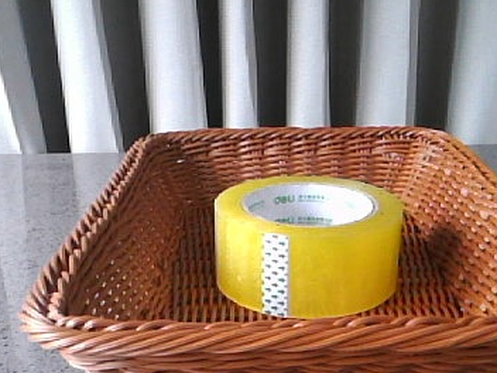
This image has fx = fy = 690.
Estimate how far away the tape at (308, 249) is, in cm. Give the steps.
Actual span ≈ 10.7 cm
Opposite edges: (215, 247), (400, 247)
Apparent span = 400 − 215 = 185 px
Depth = focal length × actual span ÷ apparent span = 690 × 10.7 ÷ 185 = 39.9 cm
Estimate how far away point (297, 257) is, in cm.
36.9
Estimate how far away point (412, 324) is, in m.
0.26
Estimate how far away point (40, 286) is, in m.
0.29
